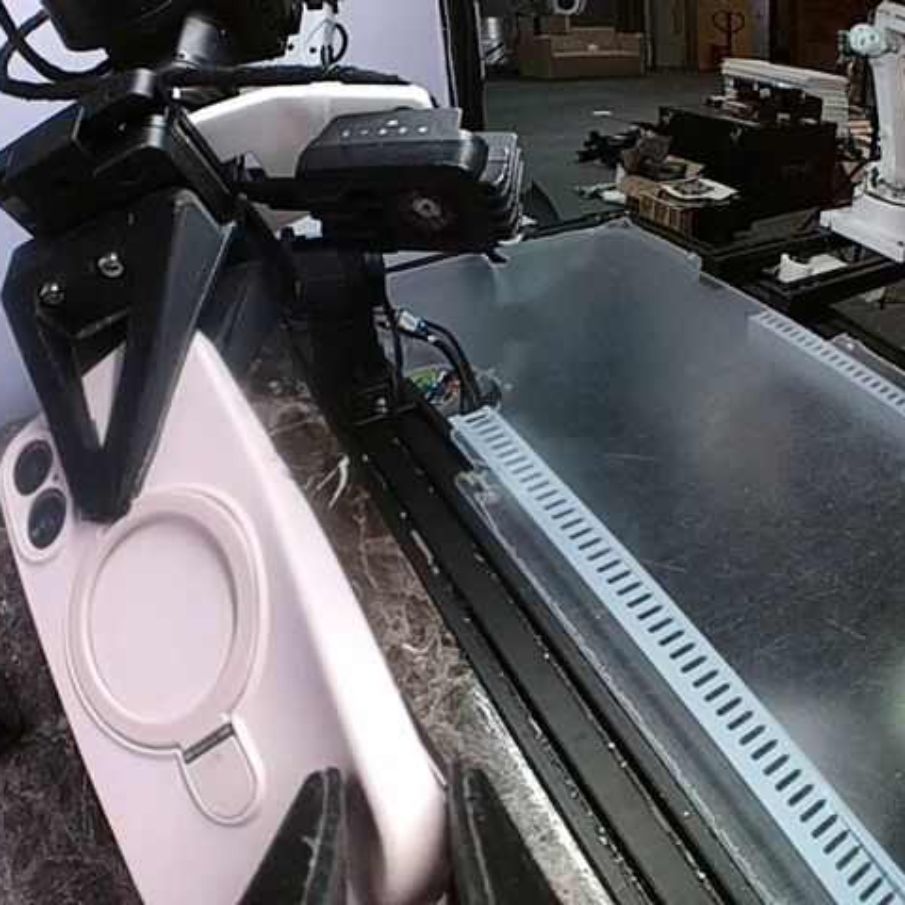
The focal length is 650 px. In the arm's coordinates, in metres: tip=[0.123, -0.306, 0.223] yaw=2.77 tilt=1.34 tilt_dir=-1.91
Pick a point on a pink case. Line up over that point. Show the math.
Pink case: at (219, 670)
Going straight down, the gripper lands at: (398, 796)
Offset right in the image ≈ -0.034 m
Offset up in the image ≈ 0.027 m
Image right, in the arm's axes = (cos(yaw), sin(yaw)) = (cos(2.77), sin(2.77)) = (-0.932, 0.363)
Image up, in the arm's axes = (-sin(yaw), cos(yaw)) = (-0.363, -0.932)
Move = offset right × image right + offset up × image up = -0.034 × (-0.932, 0.363) + 0.027 × (-0.363, -0.932) = (0.022, -0.038) m
New position = tip + move = (0.123, -0.306) + (0.022, -0.038) = (0.145, -0.344) m
Length of the move = √(0.022² + (-0.038)²) = 0.044 m
Lined up already (within 0.02 m)? 0.044 ≥ 0.02, so no
